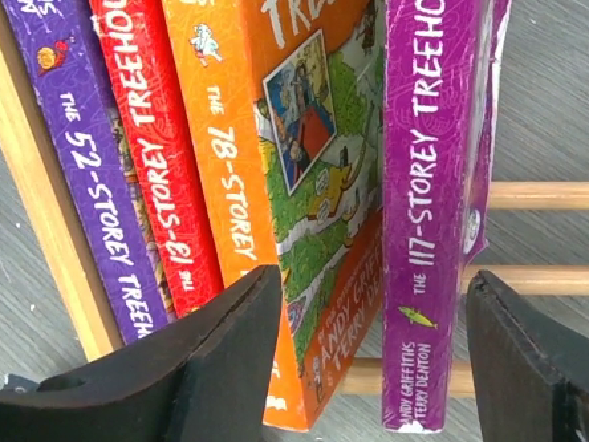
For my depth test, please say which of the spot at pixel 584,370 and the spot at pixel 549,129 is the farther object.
The spot at pixel 549,129
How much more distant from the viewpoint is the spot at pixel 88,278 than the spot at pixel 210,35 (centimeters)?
4.7 cm
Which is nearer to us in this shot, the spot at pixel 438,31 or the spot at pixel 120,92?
The spot at pixel 438,31
